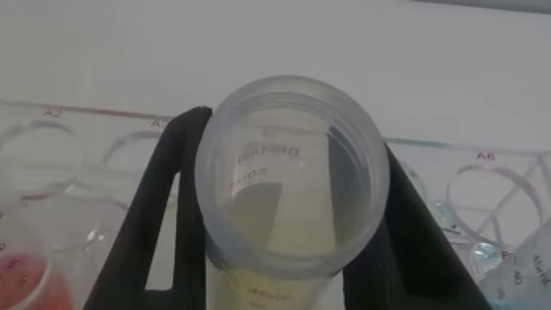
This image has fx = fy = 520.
The z-distance from the camera to point (437, 135) is 11 in.
The z-distance from the camera to point (304, 150) is 4 in.
Seen from the camera, point (462, 285) lies at a depth of 3 in.
